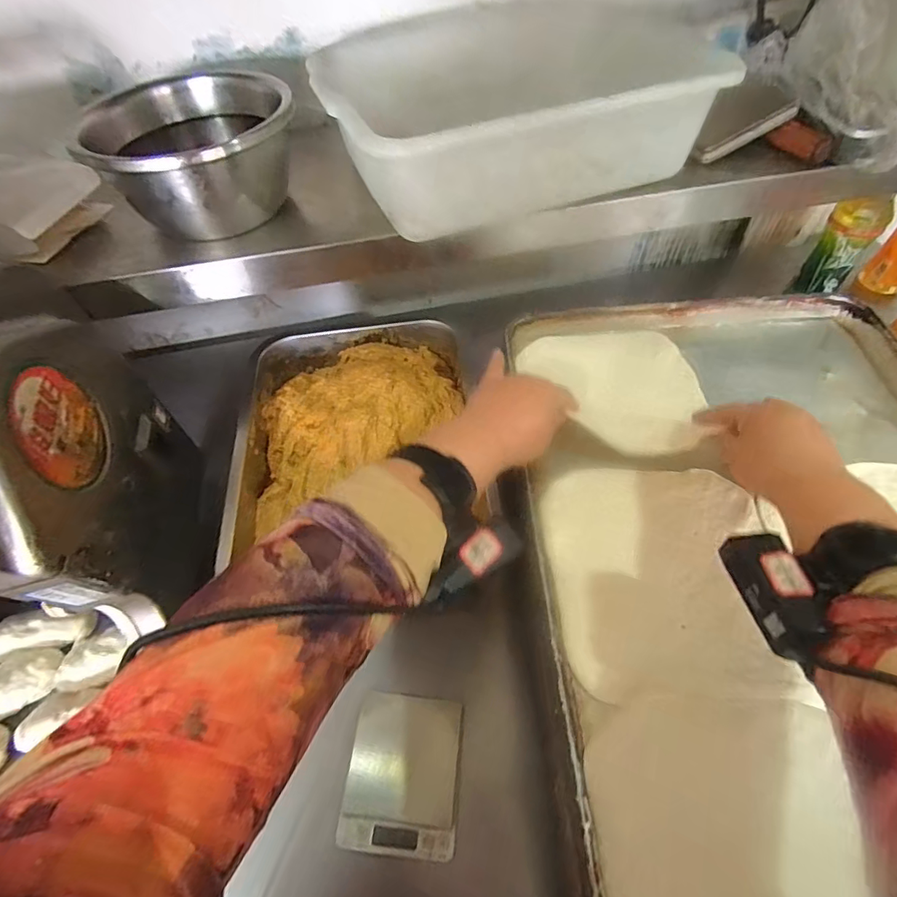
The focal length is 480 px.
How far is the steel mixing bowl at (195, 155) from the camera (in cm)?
47.7
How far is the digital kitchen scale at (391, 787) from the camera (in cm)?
45.2
